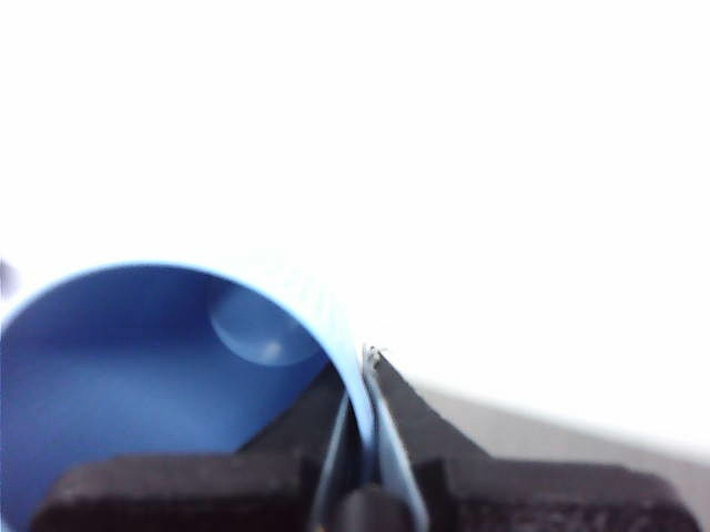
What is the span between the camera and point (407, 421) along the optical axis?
0.093m

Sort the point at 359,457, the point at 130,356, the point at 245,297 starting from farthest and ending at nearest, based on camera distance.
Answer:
the point at 245,297, the point at 130,356, the point at 359,457

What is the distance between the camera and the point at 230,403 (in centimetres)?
19.1

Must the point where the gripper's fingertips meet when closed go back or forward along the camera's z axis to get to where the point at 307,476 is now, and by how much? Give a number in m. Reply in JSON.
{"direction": "back", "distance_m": 0.069}

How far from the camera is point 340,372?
10.9cm

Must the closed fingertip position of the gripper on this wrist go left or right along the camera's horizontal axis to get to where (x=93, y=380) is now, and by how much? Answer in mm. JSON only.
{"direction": "left", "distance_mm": 80}

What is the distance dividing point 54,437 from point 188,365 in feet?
0.194

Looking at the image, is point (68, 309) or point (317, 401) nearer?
point (317, 401)

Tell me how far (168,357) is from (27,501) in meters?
0.067

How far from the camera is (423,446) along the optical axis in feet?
0.276

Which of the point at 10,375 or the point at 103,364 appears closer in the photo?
the point at 10,375

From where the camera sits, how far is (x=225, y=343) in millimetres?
220

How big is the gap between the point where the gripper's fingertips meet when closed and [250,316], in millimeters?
99

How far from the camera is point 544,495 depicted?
0.055m

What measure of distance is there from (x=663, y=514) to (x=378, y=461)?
0.060m

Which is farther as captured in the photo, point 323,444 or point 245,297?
point 245,297

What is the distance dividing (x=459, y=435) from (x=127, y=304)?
0.115 m

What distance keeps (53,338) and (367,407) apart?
8.6cm

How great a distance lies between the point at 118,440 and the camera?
15.0 centimetres

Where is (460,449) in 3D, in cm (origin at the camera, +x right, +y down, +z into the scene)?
(1.6, 3.1, 8.5)

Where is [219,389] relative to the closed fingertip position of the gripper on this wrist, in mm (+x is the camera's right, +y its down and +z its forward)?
(-56, 23, 60)

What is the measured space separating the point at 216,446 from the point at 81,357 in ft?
0.176

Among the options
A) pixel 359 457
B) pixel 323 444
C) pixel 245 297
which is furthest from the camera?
pixel 245 297

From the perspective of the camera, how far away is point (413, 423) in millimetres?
92

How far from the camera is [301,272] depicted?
16.9 centimetres

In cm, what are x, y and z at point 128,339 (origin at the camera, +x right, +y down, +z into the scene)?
(-7.6, 2.4, 16.3)

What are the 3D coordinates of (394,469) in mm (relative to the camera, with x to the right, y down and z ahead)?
(5, 35, 85)
